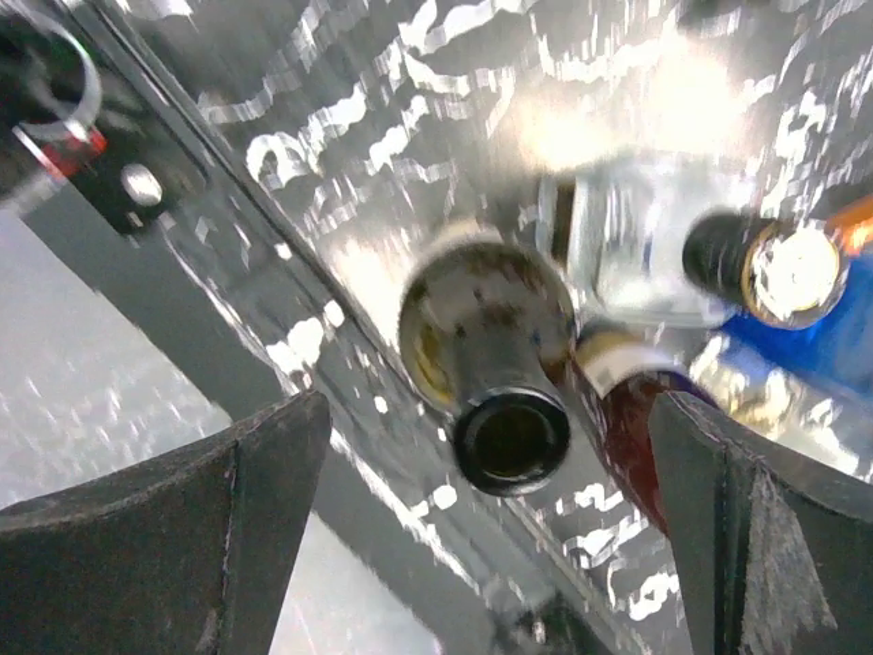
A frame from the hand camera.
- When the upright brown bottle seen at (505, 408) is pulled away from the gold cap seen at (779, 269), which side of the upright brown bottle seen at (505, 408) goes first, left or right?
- Left.
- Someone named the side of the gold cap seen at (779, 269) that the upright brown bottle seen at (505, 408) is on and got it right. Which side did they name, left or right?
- Left.
